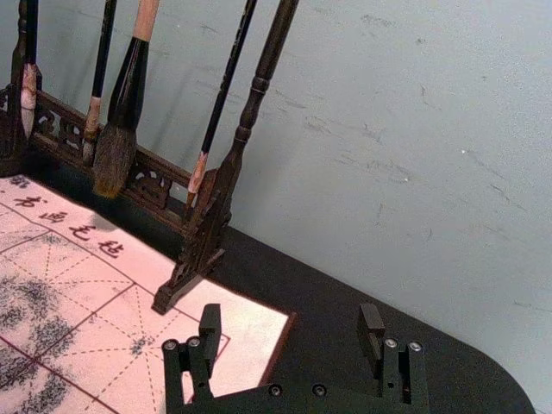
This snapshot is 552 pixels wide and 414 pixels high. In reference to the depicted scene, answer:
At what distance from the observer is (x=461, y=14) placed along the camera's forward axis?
313mm

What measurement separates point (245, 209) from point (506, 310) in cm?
32.9

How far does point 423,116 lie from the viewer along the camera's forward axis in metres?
0.349

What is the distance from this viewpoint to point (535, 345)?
388 millimetres

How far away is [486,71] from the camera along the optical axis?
1.054 feet

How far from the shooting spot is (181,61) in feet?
1.340

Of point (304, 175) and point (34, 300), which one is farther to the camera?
point (304, 175)

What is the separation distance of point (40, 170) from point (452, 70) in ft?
1.547

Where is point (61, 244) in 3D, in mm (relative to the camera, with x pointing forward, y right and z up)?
(315, -199, -35)

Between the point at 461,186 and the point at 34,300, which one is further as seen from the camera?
the point at 461,186

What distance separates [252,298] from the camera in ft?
1.124

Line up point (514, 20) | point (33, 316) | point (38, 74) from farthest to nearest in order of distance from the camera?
point (38, 74) > point (514, 20) > point (33, 316)

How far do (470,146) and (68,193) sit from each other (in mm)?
441

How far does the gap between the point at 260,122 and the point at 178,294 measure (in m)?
0.214

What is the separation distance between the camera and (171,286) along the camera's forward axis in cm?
29.0

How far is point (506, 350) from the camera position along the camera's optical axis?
399 millimetres

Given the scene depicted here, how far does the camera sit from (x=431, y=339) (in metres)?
0.387

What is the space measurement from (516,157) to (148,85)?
0.425 metres

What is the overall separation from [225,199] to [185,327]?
4.48 inches

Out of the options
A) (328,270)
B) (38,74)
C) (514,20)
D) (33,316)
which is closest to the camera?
(33,316)

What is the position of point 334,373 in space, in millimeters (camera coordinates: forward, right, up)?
(299, 53, -147)

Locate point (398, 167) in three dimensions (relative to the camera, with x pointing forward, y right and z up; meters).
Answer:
(0.371, 0.137, 0.043)

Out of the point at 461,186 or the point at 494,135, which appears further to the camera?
the point at 461,186
